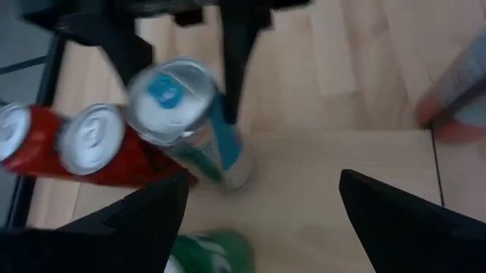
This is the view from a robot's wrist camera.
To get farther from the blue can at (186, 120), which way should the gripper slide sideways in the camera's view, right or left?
right

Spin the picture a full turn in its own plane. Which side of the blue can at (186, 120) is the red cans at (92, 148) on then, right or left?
left

